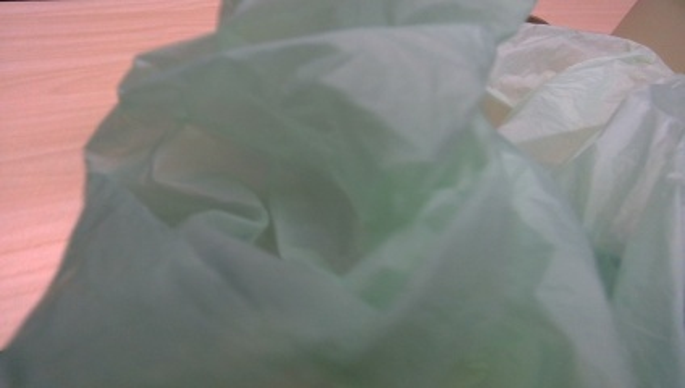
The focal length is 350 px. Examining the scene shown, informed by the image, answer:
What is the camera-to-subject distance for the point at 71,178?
20.0 centimetres

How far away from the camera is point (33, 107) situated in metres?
0.223

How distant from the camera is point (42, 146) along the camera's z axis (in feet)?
0.686

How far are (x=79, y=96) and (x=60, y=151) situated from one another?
49 mm

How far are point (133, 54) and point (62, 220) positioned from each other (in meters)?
0.147

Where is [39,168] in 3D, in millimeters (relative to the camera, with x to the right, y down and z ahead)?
(-174, -14, 200)

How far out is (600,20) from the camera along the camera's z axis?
451mm

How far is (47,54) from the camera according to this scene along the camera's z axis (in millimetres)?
252

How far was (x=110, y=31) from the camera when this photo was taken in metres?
0.278

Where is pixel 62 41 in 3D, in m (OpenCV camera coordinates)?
(-0.211, -0.115, 0.263)

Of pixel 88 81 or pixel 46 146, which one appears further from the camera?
pixel 88 81

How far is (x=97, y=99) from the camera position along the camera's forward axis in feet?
0.776

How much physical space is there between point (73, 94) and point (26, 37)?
74mm

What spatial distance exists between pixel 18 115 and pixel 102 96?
47mm

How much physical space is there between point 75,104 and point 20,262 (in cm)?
11.2

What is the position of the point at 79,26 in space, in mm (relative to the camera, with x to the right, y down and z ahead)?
(-207, -132, 275)

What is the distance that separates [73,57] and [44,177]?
0.360 feet

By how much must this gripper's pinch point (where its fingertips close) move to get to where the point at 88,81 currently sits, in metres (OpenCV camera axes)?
(-0.189, -0.085, 0.132)

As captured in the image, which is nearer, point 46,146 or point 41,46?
point 46,146

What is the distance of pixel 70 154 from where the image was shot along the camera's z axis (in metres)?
0.209

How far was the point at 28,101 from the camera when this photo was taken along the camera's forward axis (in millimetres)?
226

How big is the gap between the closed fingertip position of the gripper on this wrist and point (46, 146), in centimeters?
21.5
